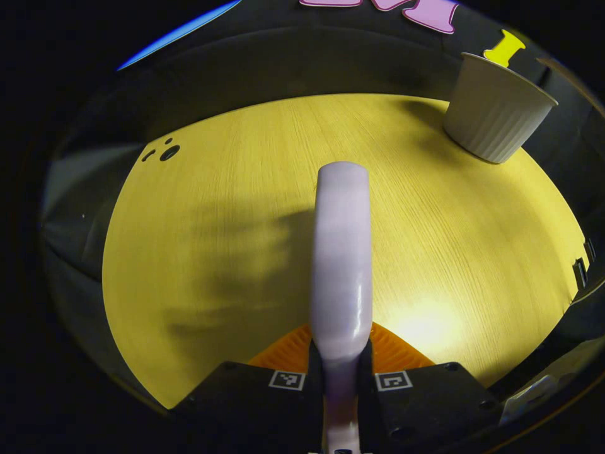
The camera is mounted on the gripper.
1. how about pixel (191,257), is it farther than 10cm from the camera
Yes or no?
yes
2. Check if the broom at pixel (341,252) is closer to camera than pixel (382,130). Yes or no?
yes
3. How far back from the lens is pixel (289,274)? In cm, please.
19.3
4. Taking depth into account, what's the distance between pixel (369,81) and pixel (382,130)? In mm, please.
211
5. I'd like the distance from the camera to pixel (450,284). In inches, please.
6.4
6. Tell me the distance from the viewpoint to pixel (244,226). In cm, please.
22.6
